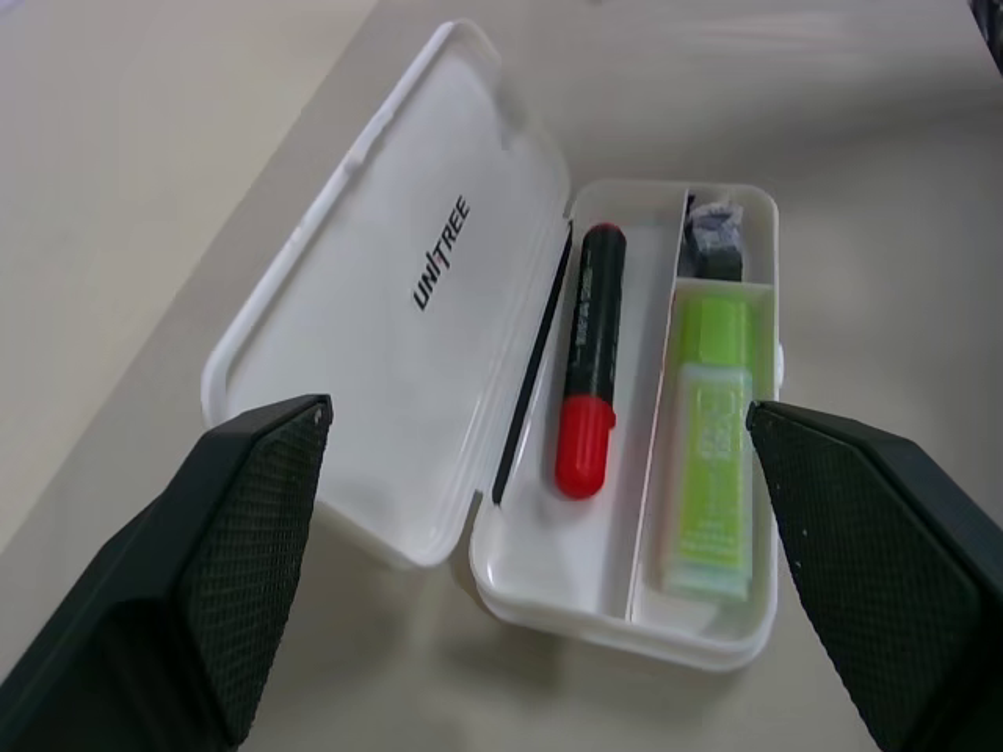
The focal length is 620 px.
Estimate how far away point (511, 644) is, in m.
0.181
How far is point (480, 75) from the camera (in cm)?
22.2
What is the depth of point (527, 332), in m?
0.228
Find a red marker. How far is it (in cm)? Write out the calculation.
Position in the image: (590, 376)
Edges: (567, 359), (614, 364)
Apparent size = sqrt((614 - 567)^2 + (364 - 359)^2) = 47 px
Actual size: about 1.7 cm
Depth = focal length * actual size / apparent size = 620 * 1.7 / 47 = 22.4 cm
